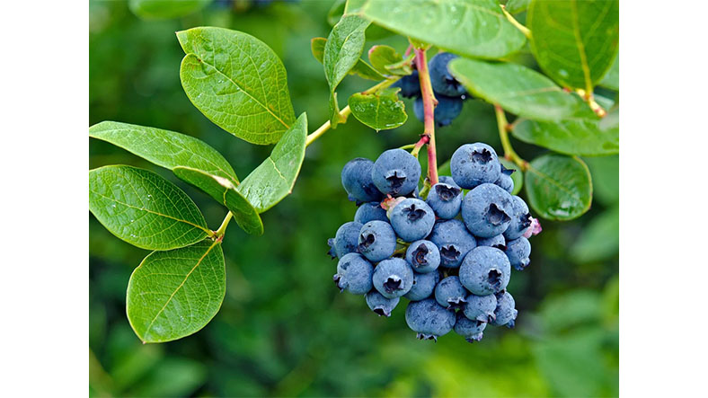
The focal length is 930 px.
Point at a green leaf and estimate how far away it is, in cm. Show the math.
Pixel: (515, 89)
Opposite edges: (448, 67), (585, 105)
Apparent size = sqrt((585 - 448)^2 + (105 - 67)^2) = 142 px
Real size: about 3.7 cm
Depth = focal length * real size / apparent size = 930 * 3.7 / 142 = 24.2 cm
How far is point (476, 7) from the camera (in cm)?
24.4
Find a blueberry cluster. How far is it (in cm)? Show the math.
Pixel: (434, 242)
Opposite edges: (342, 184), (522, 269)
Apparent size = sqrt((522 - 342)^2 + (269 - 184)^2) = 199 px
Real size: about 5.9 cm
Depth = focal length * real size / apparent size = 930 * 5.9 / 199 = 27.6 cm
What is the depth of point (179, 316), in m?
0.288
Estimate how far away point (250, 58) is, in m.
0.298
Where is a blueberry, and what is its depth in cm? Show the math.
Pixel: (487, 210)
Opposite edges: (482, 237), (492, 184)
Apparent size = sqrt((492 - 482)^2 + (237 - 184)^2) = 54 px
Real size: about 1.6 cm
Depth = focal length * real size / apparent size = 930 * 1.6 / 54 = 27.6 cm
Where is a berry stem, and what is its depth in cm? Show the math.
Pixel: (428, 114)
Opposite edges: (419, 48), (433, 184)
Apparent size = sqrt((433 - 419)^2 + (184 - 48)^2) = 137 px
Real size: about 4.3 cm
Depth = focal length * real size / apparent size = 930 * 4.3 / 137 = 29.2 cm
